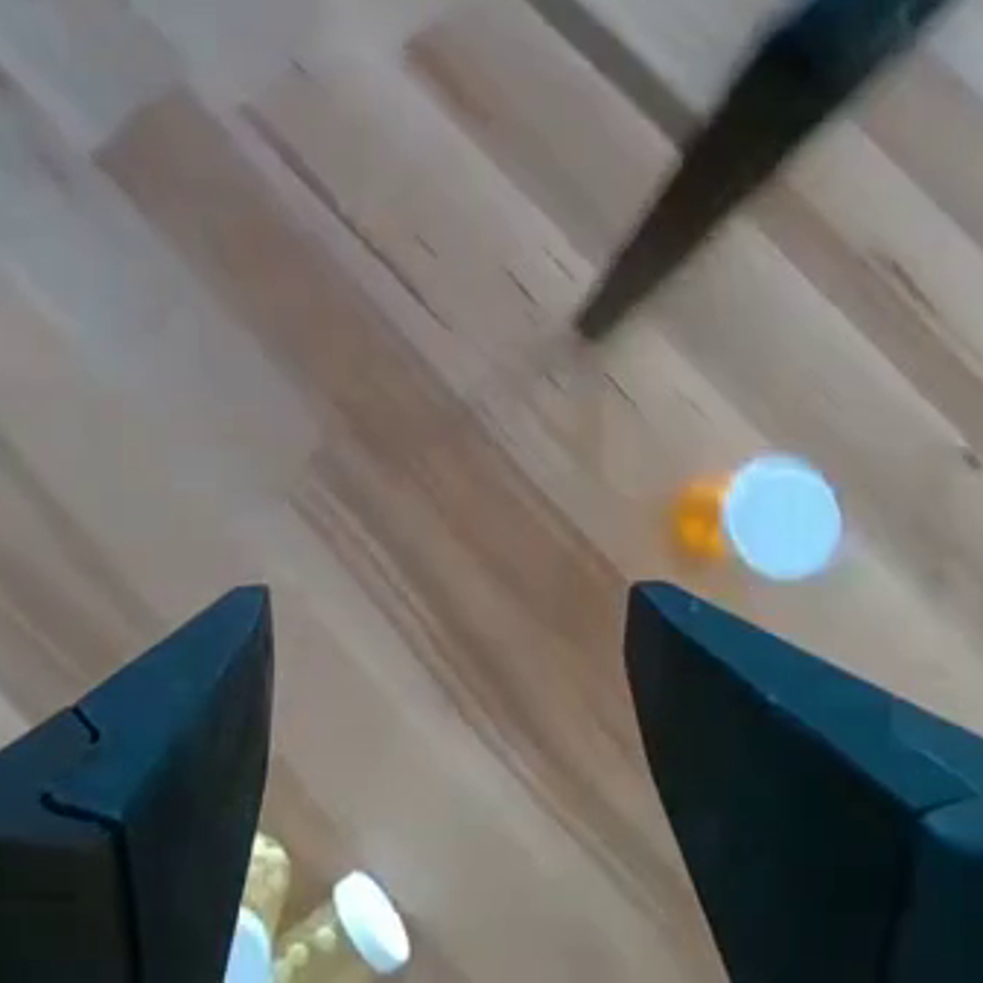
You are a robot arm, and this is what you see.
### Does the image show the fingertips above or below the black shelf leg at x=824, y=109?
Below.

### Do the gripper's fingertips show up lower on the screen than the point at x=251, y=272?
Yes.

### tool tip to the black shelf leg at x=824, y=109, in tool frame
0.046 m to the right, 0.055 m up and 0.031 m forward.

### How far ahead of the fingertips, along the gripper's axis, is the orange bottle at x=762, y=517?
Approximately 0.105 m.

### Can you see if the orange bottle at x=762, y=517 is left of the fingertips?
No.

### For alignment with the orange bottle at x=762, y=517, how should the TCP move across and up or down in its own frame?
0.080 m to the right and 0.034 m down.

